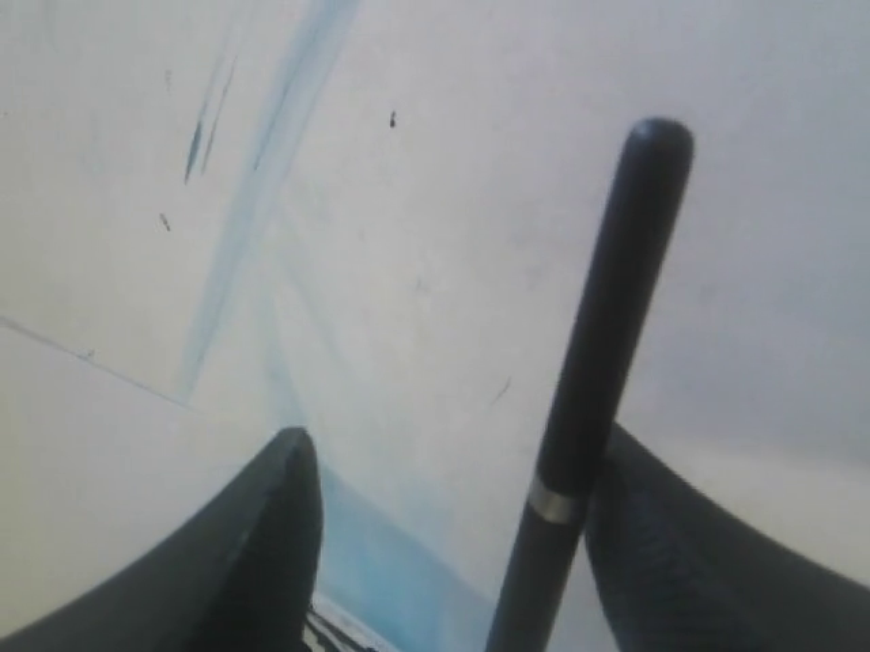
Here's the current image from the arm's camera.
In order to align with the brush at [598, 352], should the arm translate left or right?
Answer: Right.
